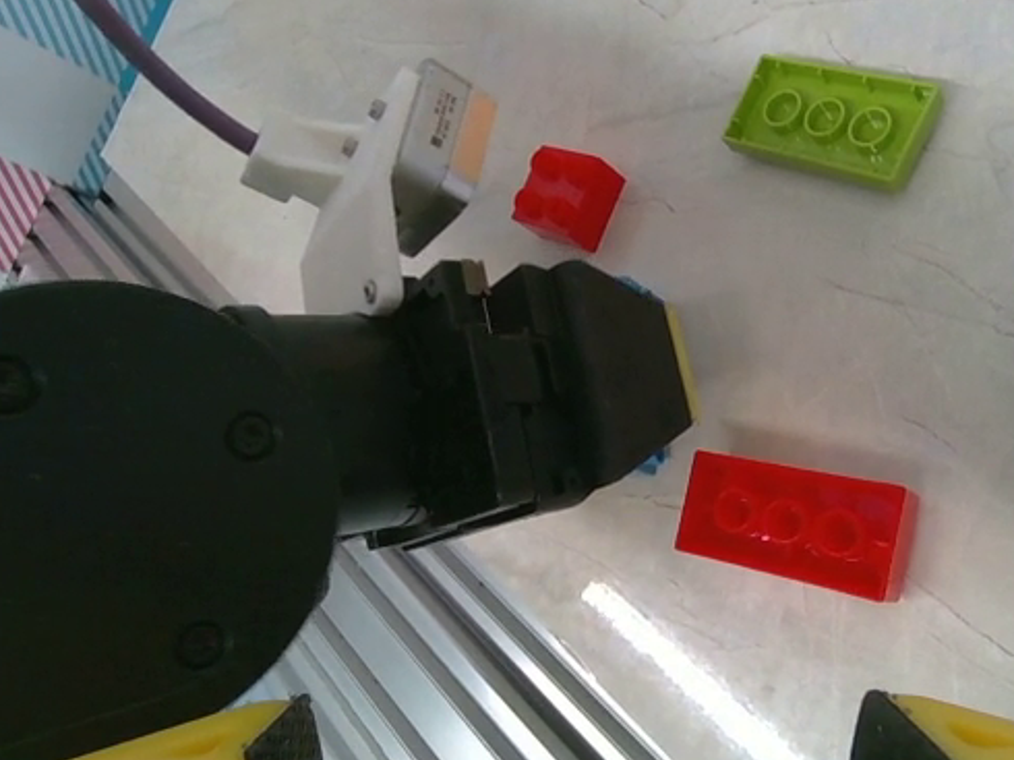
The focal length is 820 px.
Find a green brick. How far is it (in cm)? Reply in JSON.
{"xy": [855, 125], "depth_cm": 25.5}
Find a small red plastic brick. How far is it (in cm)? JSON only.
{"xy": [803, 524], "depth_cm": 23.2}
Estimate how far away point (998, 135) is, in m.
0.24
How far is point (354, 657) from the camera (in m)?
0.35
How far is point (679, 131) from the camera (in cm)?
30.6
